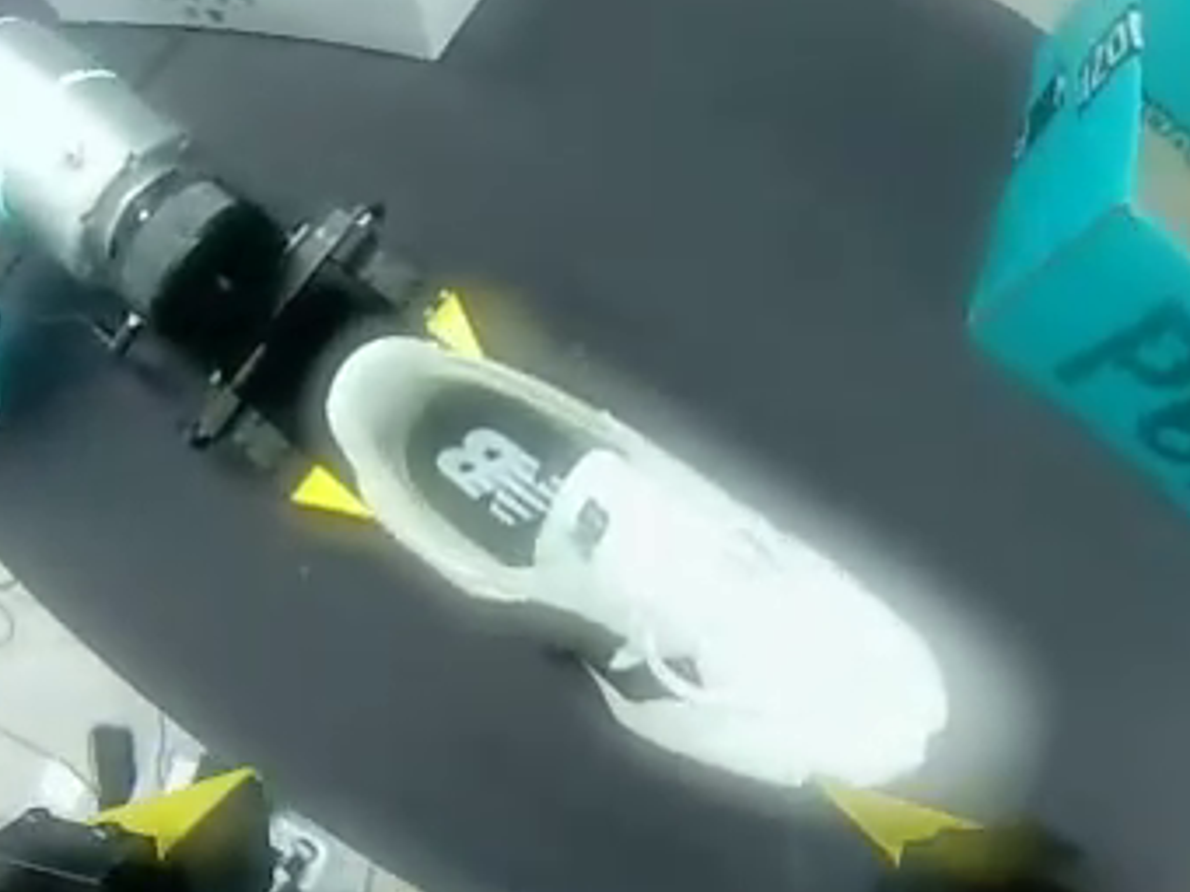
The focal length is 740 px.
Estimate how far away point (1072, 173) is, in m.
0.250
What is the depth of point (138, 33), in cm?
41.3
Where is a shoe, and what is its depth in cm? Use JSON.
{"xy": [729, 648], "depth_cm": 27.0}
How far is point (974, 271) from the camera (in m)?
0.353
